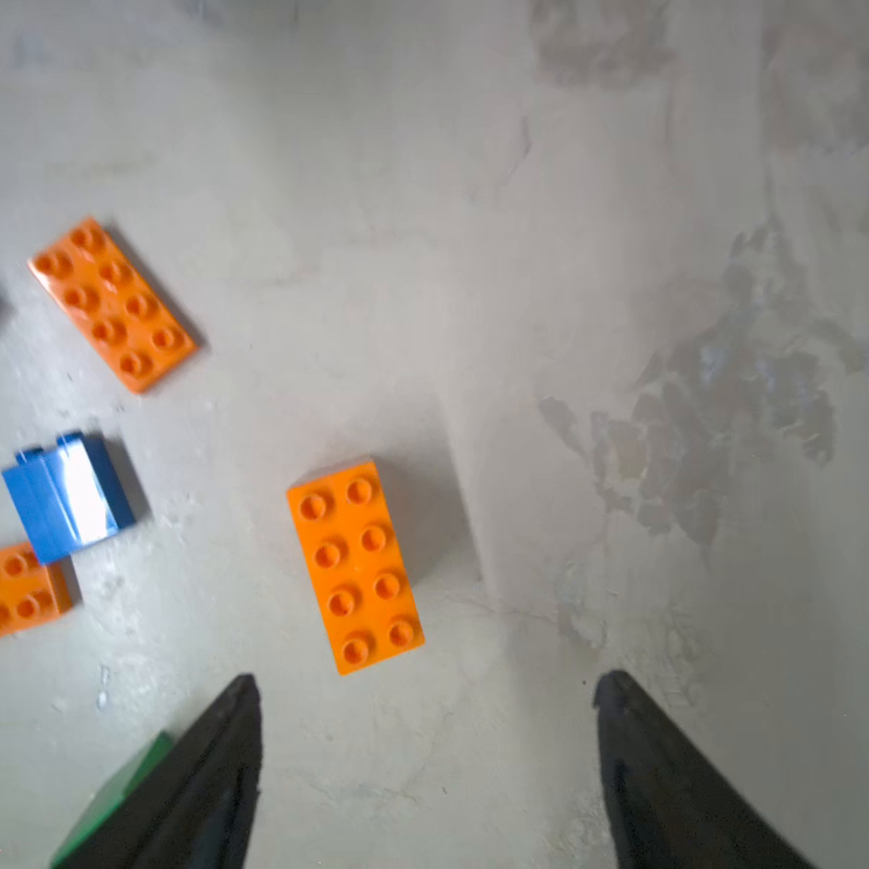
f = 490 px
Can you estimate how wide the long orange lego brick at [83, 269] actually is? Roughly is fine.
roughly 3 cm
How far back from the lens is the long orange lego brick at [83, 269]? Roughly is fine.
roughly 20 cm
